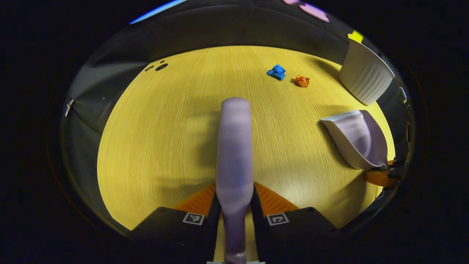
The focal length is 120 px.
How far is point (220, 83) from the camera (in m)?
0.232
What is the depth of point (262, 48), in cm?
33.2
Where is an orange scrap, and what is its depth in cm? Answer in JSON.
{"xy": [301, 80], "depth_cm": 21.4}
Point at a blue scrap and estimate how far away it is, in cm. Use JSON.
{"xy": [277, 72], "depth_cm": 22.6}
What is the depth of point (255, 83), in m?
0.229
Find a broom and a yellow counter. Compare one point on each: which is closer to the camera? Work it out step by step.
Broom: at (234, 146), depth ≈ 11.8 cm
Yellow counter: at (154, 139), depth ≈ 18.0 cm
Depths: 11.8 < 18.0
Closer to the camera: broom
